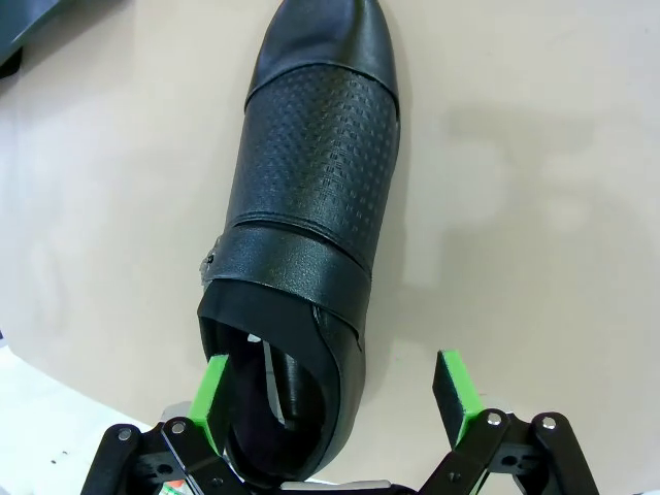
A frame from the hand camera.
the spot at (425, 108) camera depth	18.0 centimetres.
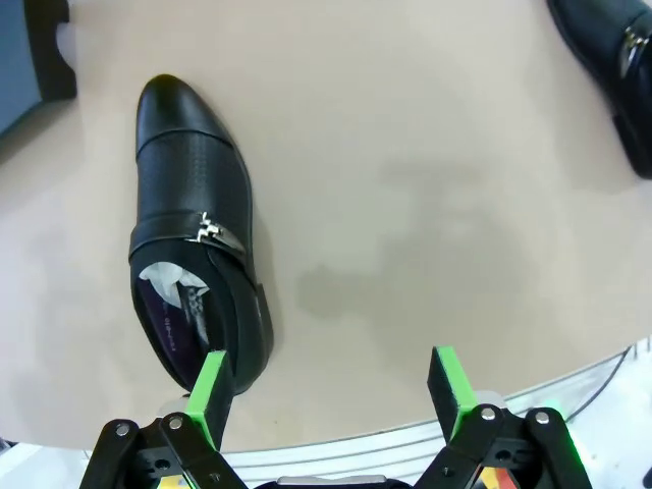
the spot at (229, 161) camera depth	28.1 centimetres.
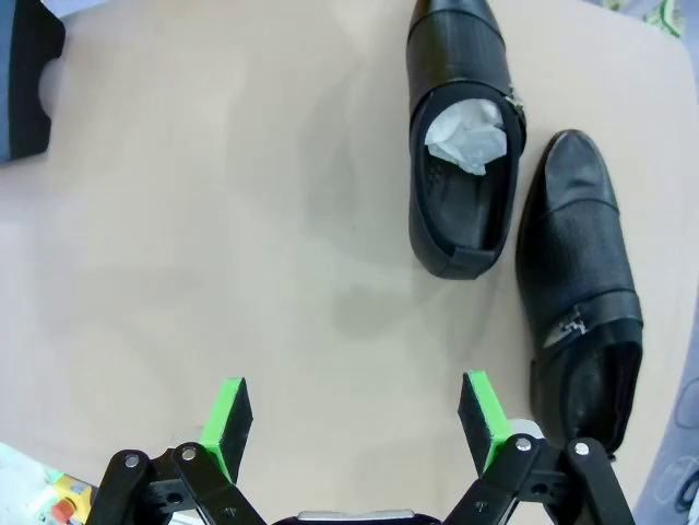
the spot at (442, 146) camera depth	27.5 centimetres.
